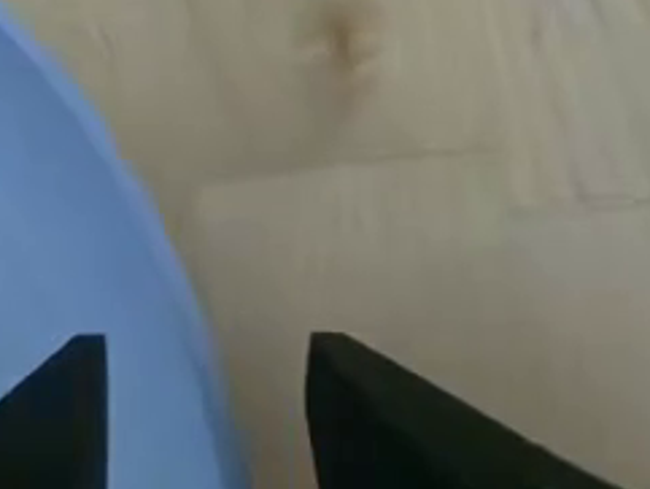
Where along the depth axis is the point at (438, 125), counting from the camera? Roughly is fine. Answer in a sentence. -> The camera is separated from the point at (438, 125) by 14 cm.
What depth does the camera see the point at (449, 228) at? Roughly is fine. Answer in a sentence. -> From where the picture was taken, the point at (449, 228) is about 14 cm away.
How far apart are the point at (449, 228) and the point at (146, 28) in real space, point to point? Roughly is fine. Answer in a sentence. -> A straight line from the point at (449, 228) to the point at (146, 28) would be 6 cm long.
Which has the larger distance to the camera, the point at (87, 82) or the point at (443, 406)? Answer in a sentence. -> Of the point at (87, 82) and the point at (443, 406), the more remote from the camera is the point at (87, 82).
